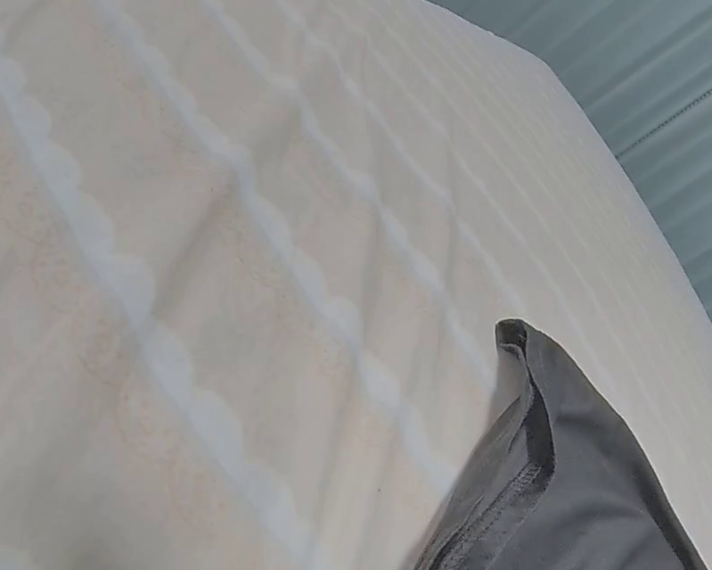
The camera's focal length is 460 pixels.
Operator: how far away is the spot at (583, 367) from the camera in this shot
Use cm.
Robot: 33.0 centimetres
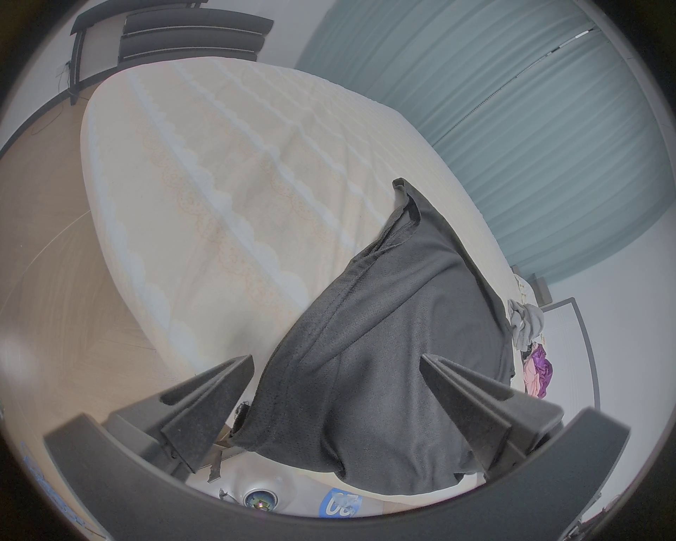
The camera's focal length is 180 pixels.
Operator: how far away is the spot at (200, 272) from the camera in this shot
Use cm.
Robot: 9.6 centimetres
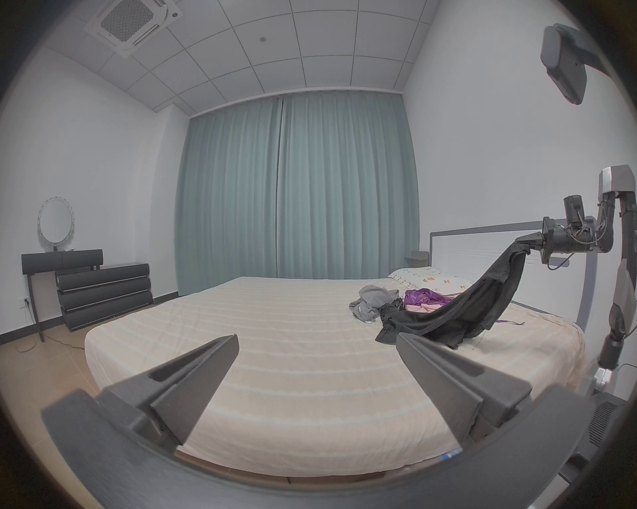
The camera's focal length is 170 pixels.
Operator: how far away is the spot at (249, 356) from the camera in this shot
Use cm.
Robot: 44.5 centimetres
